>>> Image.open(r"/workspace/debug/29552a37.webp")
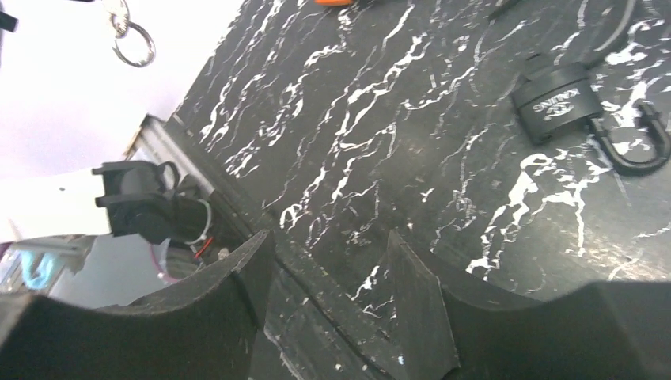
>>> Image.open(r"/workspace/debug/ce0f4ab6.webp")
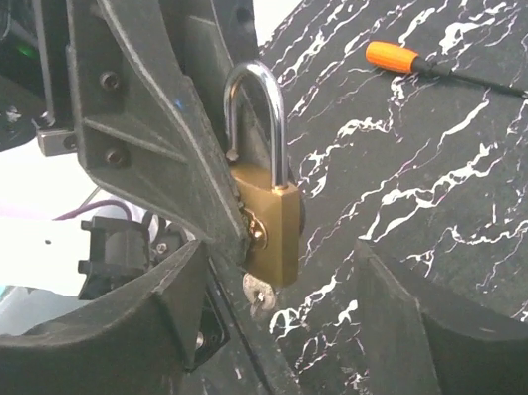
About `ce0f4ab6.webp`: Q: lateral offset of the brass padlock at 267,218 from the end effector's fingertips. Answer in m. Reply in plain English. 0.004 m to the left, roughly.
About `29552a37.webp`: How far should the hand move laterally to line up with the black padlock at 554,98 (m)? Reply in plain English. 0.182 m to the right, roughly.
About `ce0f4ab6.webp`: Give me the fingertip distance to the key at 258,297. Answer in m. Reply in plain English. 0.020 m, roughly.
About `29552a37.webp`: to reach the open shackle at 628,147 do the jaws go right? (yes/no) yes
